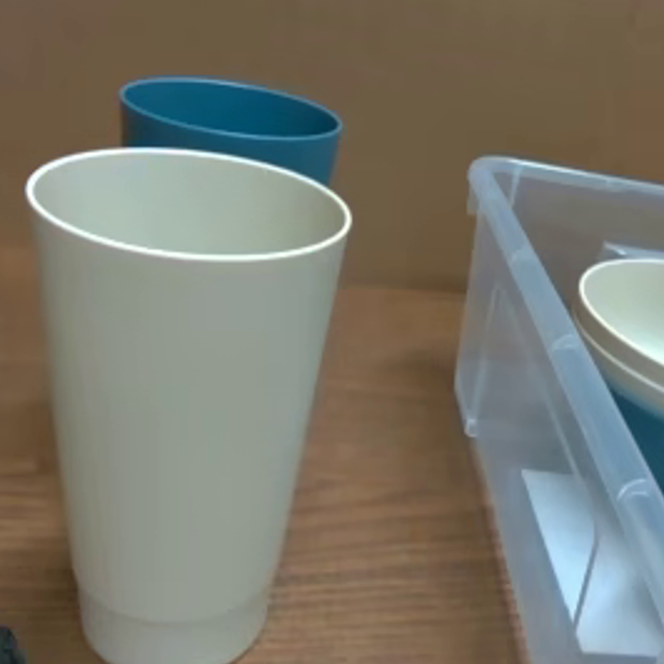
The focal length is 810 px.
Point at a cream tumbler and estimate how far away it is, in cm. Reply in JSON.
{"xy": [180, 570], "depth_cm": 25.4}
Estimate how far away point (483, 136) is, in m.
0.574
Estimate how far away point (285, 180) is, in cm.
26.2
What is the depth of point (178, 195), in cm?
26.5
